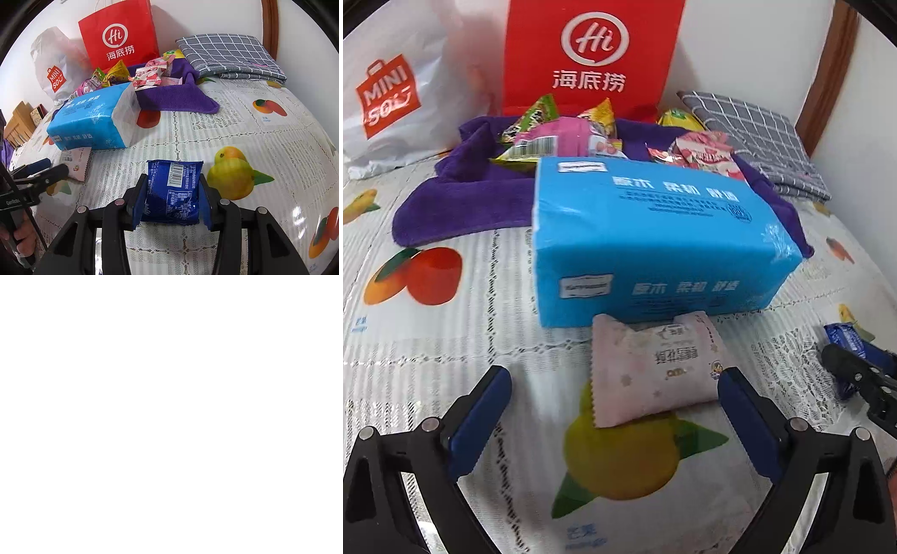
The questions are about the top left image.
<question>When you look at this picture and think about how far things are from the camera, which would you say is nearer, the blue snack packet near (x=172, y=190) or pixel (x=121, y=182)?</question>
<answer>blue snack packet near (x=172, y=190)</answer>
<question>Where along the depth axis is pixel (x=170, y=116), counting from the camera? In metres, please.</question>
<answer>0.20</answer>
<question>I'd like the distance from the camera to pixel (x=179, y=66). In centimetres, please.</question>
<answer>30</answer>
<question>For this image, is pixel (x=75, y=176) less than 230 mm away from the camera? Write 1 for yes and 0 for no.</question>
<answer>1</answer>
